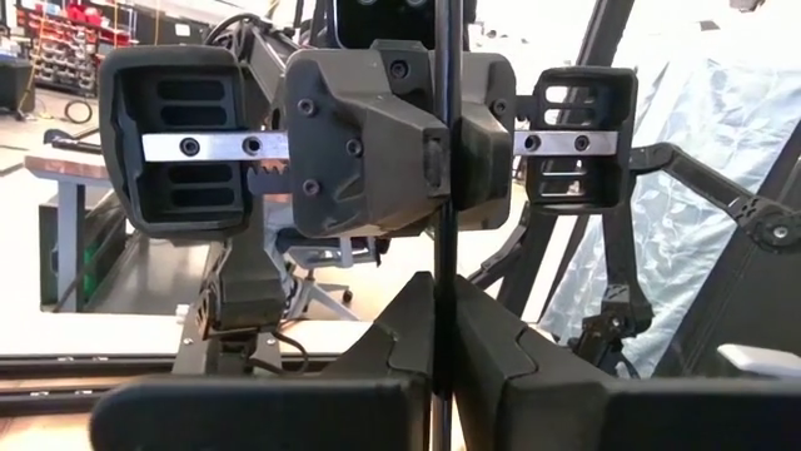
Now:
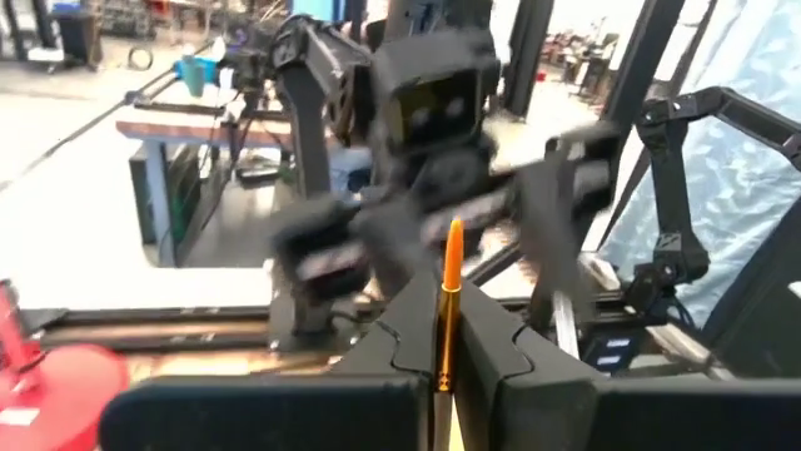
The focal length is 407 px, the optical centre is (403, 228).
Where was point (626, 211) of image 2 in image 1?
[564, 280]
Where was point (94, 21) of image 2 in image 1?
[32, 72]
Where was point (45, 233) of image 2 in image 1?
out of view
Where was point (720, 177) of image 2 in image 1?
[645, 249]
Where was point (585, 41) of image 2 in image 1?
hidden
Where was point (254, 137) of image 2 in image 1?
hidden
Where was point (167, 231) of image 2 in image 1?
[72, 284]
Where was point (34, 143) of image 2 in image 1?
out of view
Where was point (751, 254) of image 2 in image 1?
[678, 323]
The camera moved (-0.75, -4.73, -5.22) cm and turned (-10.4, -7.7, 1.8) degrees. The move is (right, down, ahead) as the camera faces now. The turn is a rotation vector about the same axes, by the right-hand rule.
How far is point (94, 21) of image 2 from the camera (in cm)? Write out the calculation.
Match in image 1: (32, 72)
Lens distortion: small
Corrected for the turn = (32, 72) rotated by (10.4, 7.7, -1.8) degrees = (91, 14)
Parallax in y = 14 - 21 = -7 px, too small to triangulate
Depth by eye ≈ 393.2 cm
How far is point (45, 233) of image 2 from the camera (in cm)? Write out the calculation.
Match in image 1: out of view, so can't triangulate
Depth by eye ≈ 200.1 cm
